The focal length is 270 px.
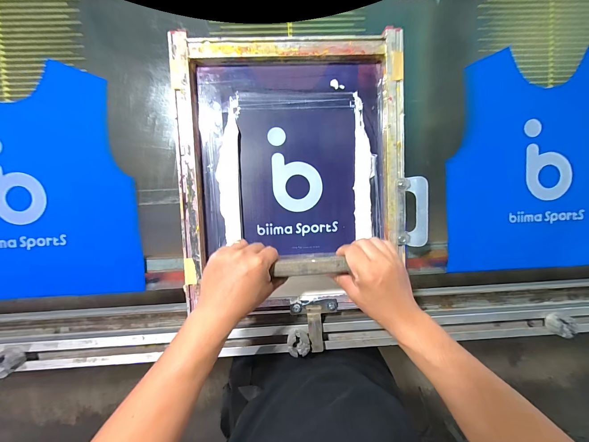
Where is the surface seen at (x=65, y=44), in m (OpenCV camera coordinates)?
(-0.406, -0.313, 0.471)

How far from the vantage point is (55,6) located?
46.4 centimetres

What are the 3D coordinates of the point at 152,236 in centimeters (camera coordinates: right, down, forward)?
(-27.0, 2.9, 50.3)

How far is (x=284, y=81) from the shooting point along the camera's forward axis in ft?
1.58

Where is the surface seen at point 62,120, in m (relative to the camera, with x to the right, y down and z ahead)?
(-0.431, -0.187, 0.494)

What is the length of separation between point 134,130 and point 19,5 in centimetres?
29.2

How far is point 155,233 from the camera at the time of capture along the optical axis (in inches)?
19.82

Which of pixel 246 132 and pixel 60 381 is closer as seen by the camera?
pixel 246 132

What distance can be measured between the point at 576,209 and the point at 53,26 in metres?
1.02

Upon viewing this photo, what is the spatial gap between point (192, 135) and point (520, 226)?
646 millimetres

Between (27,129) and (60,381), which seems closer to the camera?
(27,129)

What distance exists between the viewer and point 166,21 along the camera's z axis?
472 millimetres

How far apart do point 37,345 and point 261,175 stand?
496mm

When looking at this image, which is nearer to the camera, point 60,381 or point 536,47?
point 536,47

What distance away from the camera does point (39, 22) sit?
0.47 metres

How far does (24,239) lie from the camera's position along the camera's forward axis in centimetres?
48.0

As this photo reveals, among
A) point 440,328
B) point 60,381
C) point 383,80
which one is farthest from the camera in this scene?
point 60,381

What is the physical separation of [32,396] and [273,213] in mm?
1759

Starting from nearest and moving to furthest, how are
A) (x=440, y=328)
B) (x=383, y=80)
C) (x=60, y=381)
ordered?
(x=440, y=328) < (x=383, y=80) < (x=60, y=381)

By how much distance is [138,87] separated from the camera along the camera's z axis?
0.48 metres

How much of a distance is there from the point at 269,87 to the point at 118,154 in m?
0.30

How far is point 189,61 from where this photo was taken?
0.45 meters

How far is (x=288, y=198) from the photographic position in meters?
0.50
